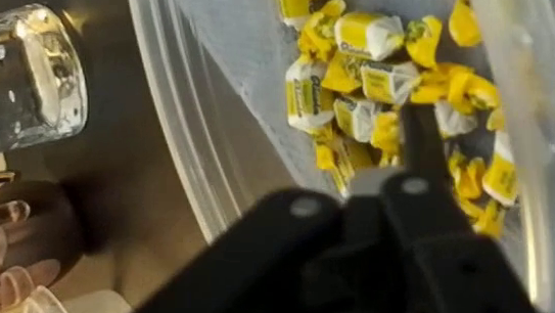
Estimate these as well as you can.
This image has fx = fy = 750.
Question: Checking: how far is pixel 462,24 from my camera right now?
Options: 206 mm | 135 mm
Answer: 206 mm

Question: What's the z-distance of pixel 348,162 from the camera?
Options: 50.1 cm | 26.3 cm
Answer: 26.3 cm

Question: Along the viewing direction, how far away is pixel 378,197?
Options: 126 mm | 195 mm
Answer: 126 mm

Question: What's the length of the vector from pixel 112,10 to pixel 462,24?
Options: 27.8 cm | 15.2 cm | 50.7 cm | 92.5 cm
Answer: 27.8 cm

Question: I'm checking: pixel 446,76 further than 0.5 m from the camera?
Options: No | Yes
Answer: No

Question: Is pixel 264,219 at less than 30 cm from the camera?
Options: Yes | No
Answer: Yes

